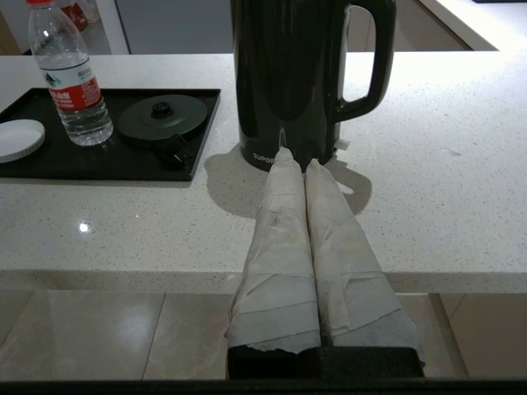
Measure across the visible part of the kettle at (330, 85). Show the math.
True size: about 17.2 cm
Endpoints: (236, 85), (386, 85)
Apparent size = 386 - 236 = 150 px
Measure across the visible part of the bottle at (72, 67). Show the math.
True size: about 6.0 cm
Endpoints: (45, 79), (89, 60)
Apparent size = sqrt((89 - 45)^2 + (79 - 60)^2) = 48 px
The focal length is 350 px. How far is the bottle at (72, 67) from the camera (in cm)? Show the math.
Distance from the camera = focal length * true size / apparent size = 350 * 6.0 / 48 = 43.8 cm
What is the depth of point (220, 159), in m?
0.492
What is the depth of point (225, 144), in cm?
51.9
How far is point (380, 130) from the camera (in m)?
0.536
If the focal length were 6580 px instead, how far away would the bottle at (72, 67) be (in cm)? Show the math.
Distance from the camera = focal length * true size / apparent size = 6580 * 6.0 / 48 = 822.5 cm
